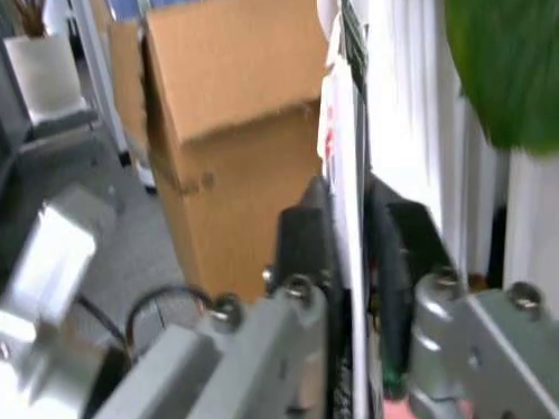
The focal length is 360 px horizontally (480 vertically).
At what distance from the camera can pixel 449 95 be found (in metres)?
0.581

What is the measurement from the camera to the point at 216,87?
63.7 cm

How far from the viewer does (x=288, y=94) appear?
677 millimetres

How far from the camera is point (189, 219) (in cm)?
72.6

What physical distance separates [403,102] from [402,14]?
0.107m

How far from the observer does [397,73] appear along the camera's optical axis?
58.2 cm

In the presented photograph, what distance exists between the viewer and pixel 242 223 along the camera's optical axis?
77.3 centimetres

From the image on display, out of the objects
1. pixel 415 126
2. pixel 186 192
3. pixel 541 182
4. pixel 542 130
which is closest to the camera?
pixel 542 130

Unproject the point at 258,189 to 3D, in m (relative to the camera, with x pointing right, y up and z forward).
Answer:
(-0.044, 0.032, 0.770)

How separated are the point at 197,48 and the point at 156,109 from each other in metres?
0.124

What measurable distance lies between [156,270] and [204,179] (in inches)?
21.23

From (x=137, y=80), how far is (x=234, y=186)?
23.2 centimetres

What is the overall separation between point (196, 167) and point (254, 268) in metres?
0.219

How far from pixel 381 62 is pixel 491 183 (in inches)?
14.91

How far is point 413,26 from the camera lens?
21.46 inches

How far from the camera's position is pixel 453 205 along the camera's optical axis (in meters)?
0.667

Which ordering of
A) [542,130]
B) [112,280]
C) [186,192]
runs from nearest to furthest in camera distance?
[542,130] < [186,192] < [112,280]

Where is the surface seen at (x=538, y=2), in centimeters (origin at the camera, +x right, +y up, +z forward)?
(15.4, 9.2, 19.8)

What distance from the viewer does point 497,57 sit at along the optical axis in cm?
22.0

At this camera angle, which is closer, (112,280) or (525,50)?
(525,50)

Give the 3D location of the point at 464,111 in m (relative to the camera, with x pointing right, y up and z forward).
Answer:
(0.329, 0.131, 0.610)

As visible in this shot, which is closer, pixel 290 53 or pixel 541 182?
pixel 541 182

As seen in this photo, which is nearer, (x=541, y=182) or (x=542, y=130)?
(x=542, y=130)
